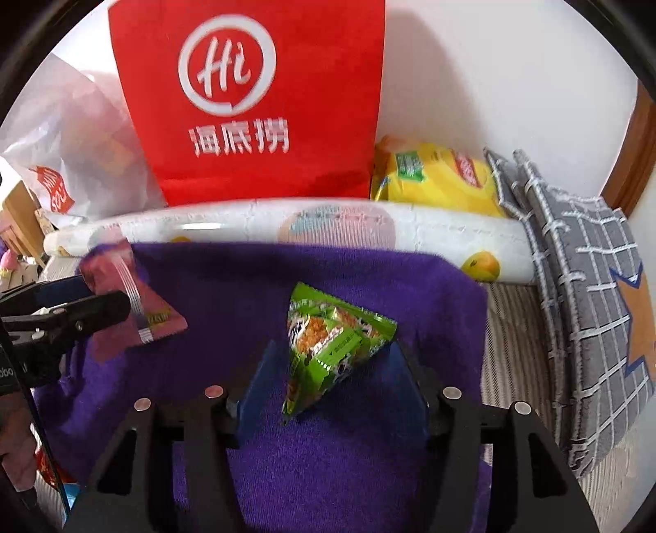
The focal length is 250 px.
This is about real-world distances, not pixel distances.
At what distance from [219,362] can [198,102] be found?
19.8cm

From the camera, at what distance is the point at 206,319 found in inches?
6.61

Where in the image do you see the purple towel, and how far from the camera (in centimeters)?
[230, 295], 17.8 centimeters

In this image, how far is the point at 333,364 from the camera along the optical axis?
0.340 ft

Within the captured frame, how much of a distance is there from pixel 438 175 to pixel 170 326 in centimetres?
26.5

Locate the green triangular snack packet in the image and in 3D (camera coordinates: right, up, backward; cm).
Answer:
(328, 340), at (-0.2, -2.8, -11.0)

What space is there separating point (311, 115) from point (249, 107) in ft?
0.157

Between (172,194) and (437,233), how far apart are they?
26.1 centimetres

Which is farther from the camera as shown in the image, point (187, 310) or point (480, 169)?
point (480, 169)

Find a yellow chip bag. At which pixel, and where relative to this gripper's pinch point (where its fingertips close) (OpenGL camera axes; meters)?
[435, 172], offset (0.097, 0.139, -0.085)

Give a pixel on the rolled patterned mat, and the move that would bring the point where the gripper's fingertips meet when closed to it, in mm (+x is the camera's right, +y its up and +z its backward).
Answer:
(287,226), offset (-33, 74, -44)

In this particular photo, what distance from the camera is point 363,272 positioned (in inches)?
6.73

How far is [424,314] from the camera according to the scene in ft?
0.525

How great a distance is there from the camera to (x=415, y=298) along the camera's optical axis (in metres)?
0.167

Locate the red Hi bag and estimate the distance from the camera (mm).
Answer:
(254, 103), 144 mm

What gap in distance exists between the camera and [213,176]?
7.93 inches

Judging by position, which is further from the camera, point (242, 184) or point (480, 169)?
point (480, 169)

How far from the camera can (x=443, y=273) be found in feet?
0.526

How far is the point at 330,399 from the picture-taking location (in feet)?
0.455

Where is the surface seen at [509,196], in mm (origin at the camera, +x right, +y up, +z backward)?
(187, 88, -211)

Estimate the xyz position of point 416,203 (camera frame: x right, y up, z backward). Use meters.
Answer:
(0.070, 0.063, -0.199)

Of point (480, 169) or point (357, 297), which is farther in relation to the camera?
point (480, 169)
